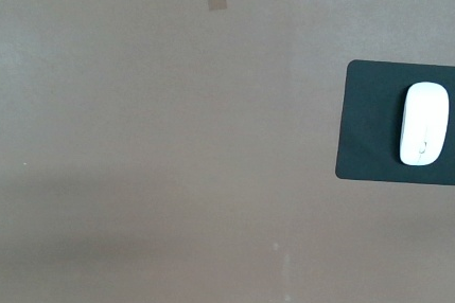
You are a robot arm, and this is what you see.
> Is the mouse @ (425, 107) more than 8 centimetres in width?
nope
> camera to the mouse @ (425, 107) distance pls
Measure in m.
~0.54 metres
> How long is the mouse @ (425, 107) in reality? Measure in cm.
~11 centimetres
